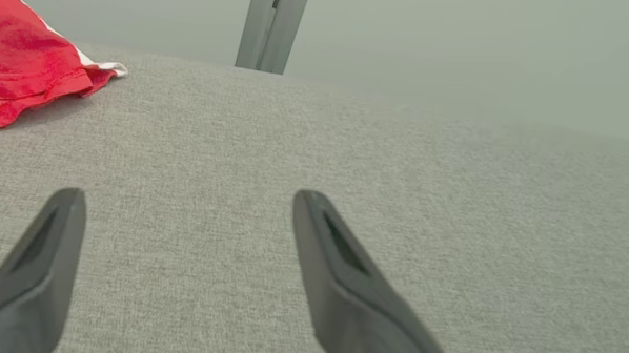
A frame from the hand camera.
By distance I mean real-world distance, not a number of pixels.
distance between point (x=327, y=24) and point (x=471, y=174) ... 17 in.
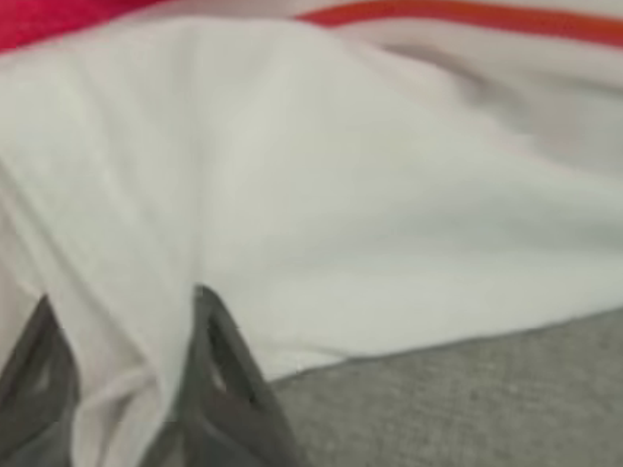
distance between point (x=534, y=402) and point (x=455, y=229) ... 1 in.
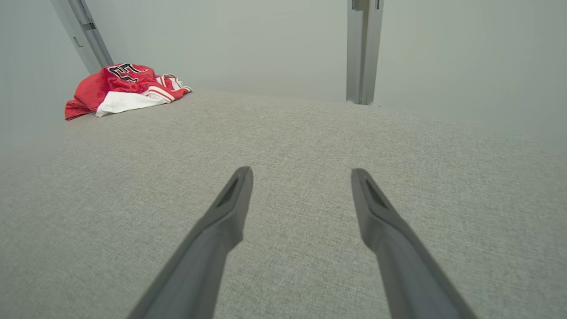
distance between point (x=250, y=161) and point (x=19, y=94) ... 36 in.
